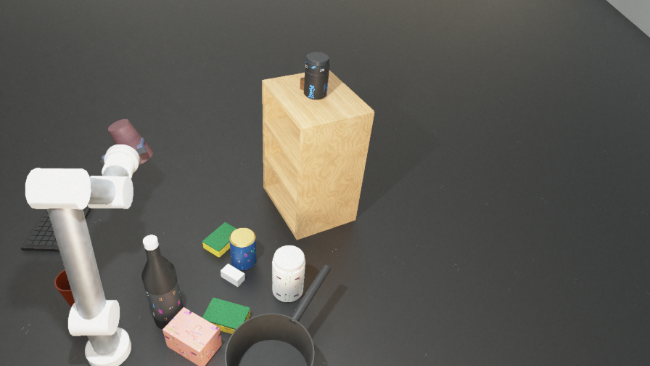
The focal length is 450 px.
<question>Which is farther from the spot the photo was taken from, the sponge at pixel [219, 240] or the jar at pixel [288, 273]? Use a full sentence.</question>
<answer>Of the sponge at pixel [219, 240] and the jar at pixel [288, 273], the camera is farther from the sponge.</answer>
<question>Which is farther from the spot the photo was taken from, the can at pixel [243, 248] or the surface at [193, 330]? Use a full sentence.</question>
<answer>Of the can at pixel [243, 248] and the surface at [193, 330], the camera is farther from the can at pixel [243, 248].</answer>
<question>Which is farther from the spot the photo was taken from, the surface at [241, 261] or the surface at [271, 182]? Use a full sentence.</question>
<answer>Of the surface at [241, 261] and the surface at [271, 182], the camera is farther from the surface at [271, 182].</answer>
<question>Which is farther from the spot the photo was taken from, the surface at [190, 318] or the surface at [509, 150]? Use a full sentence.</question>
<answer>Of the surface at [190, 318] and the surface at [509, 150], the camera is farther from the surface at [509, 150].</answer>
